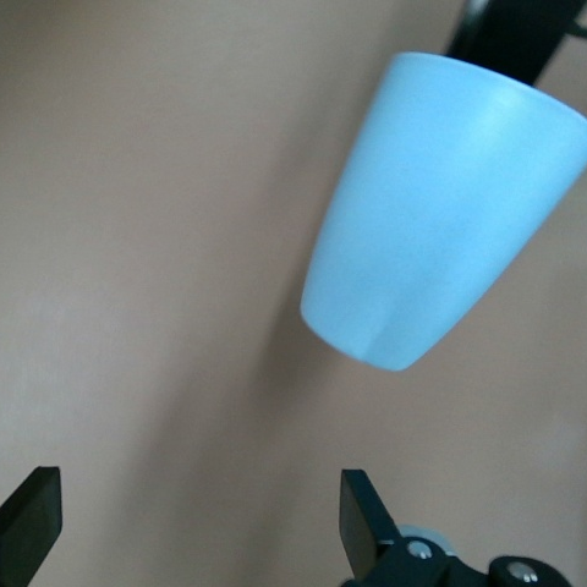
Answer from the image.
- How far is the light-blue cup near column 466, row 155 in front of your fingers, counting only the gripper's forward direction? No need to be exact.
- 8cm
- Side offset from my fingertips to the light-blue cup near column 466, row 155? No need to be exact.
- right by 12cm
